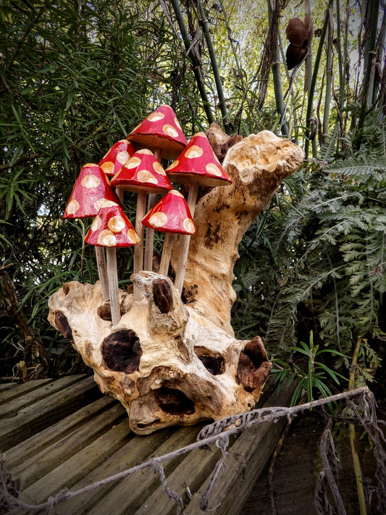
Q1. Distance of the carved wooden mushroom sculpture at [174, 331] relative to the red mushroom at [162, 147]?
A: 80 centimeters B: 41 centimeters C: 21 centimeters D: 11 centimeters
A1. C

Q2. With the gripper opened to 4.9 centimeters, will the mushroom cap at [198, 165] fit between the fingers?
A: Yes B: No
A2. B

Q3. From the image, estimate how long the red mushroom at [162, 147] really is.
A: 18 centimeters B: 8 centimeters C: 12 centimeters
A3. A

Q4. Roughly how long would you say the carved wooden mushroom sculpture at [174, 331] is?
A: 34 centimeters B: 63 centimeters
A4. A

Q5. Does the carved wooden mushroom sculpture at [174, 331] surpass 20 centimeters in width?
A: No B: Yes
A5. B

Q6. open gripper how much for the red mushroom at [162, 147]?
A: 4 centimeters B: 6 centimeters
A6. B

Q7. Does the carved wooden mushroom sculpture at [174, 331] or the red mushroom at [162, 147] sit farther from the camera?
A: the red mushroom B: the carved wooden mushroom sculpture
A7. A

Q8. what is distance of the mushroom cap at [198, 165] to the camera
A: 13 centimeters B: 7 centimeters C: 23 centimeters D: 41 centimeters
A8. D

